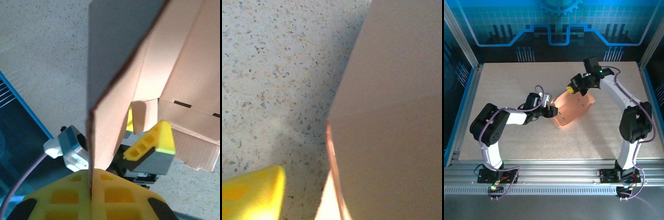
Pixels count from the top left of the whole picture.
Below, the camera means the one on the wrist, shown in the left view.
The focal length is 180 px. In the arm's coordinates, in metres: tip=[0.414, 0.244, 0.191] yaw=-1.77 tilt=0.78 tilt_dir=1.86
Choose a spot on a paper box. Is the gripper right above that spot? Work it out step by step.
Paper box: pixel (180, 68)
Spot straight below the gripper: (196, 59)
Gap right in the picture ≈ -0.011 m
Gap up in the picture ≈ -0.013 m
Picture right, in the arm's axes = (cos(yaw), sin(yaw)) = (cos(-1.77), sin(-1.77)) = (-0.198, -0.980)
Picture up, in the arm's axes = (-sin(yaw), cos(yaw)) = (0.980, -0.198)
Move = gap right × picture right + gap up × picture up = -0.011 × (-0.198, -0.980) + (-0.013) × (0.980, -0.198) = (-0.011, 0.013) m
Target = tip + move = (0.414, 0.244) + (-0.011, 0.013) = (0.403, 0.257) m
Length of the move = √((-0.011)² + 0.013²) = 0.017 m
Lined up (within 0.02 m)? 0.017 < 0.02, so yes
